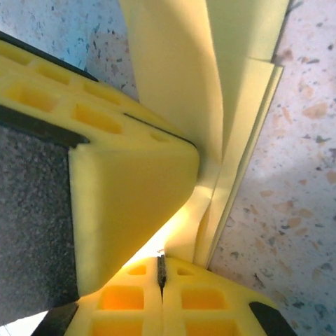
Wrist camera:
<question>What depth would a depth sensor at the camera report for the paper seen at <235, 105>?
A. 0.12 m B. 0.22 m C. 0.07 m D. 0.04 m</question>
<answer>C. 0.07 m</answer>
<question>Estimate depth: the point at <166, 106>.
A. 0.04 m B. 0.08 m</question>
<answer>B. 0.08 m</answer>
<question>What's the depth of the point at <179, 304> in this frame?
A. 0.20 m B. 0.37 m C. 0.11 m D. 0.06 m</question>
<answer>D. 0.06 m</answer>
<question>Straight-line distance, the point at <297, 308> to the paper seen at <235, 105>?
A. 0.03 m B. 0.05 m</question>
<answer>B. 0.05 m</answer>
<question>Depth comparison between the point at <134, 98> and the point at <272, 131>: which is farther?
A. the point at <272, 131> B. the point at <134, 98></question>
<answer>B. the point at <134, 98></answer>
